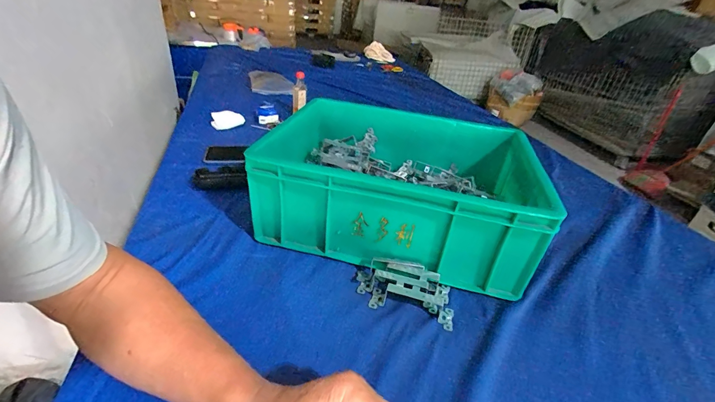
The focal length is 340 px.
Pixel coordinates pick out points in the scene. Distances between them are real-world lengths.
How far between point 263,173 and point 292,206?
0.199 feet

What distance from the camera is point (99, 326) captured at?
0.316 meters

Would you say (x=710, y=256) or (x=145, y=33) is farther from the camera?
(x=145, y=33)

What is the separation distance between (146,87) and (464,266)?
1413mm

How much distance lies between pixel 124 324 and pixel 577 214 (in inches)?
28.94

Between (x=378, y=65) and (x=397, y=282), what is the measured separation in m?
1.449

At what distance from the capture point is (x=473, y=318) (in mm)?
434

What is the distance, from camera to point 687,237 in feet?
2.003

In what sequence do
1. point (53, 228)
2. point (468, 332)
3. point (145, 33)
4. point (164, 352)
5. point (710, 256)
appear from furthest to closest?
point (145, 33) → point (710, 256) → point (468, 332) → point (164, 352) → point (53, 228)

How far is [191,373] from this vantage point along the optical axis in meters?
0.294

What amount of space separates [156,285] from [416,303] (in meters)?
0.299

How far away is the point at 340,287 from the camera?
0.462 m

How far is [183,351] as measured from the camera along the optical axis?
305mm

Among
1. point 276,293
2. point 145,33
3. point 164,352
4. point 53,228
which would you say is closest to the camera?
point 53,228

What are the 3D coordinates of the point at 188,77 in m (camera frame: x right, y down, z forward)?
(-0.784, -0.576, 1.585)

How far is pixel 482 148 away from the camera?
629 millimetres

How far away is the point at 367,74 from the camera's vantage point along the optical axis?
5.024 ft

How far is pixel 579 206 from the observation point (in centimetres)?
68.5

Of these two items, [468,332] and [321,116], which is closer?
[468,332]

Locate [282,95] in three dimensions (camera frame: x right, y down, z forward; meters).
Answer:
(-0.245, -0.343, 1.112)

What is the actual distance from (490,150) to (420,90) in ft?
2.797

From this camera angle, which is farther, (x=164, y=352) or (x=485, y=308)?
(x=485, y=308)

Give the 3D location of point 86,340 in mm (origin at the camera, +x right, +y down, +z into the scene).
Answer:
(-253, 131, 319)
